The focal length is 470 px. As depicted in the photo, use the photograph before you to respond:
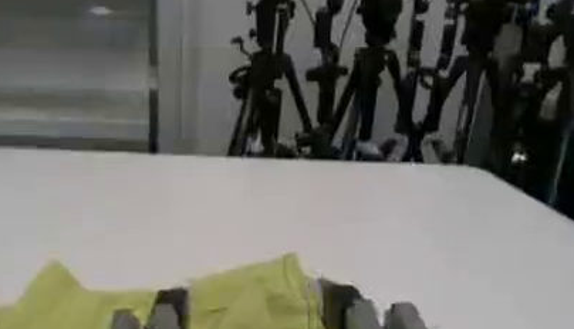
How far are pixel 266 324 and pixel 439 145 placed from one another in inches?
49.07

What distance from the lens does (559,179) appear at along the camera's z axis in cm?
122.5

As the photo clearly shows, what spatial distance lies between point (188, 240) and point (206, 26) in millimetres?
1280

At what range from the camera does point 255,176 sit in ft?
1.696

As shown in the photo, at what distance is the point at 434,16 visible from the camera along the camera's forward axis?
1.621 meters

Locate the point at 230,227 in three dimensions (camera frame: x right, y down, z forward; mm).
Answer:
(-47, 52, 384)

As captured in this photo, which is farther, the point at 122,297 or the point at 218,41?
the point at 218,41

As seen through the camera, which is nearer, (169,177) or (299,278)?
(299,278)

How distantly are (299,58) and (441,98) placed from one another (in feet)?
1.545

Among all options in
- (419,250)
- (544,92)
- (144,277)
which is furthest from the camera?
(544,92)

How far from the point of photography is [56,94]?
4.104 feet

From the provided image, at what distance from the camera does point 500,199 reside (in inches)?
19.92

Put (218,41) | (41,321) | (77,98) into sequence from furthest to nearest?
1. (218,41)
2. (77,98)
3. (41,321)

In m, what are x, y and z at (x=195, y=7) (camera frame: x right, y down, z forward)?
(-0.292, -0.492, 1.502)

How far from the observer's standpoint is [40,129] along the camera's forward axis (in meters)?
0.976

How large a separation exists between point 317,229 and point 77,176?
0.843ft

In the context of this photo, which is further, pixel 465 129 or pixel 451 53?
pixel 451 53

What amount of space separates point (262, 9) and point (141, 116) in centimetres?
36.4

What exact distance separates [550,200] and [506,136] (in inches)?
8.63

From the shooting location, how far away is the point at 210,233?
0.372 m

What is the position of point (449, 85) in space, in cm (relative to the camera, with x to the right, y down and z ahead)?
(43.5, -20.9, 132.8)

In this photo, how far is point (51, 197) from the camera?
412mm

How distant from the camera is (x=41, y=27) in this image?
128.9 cm
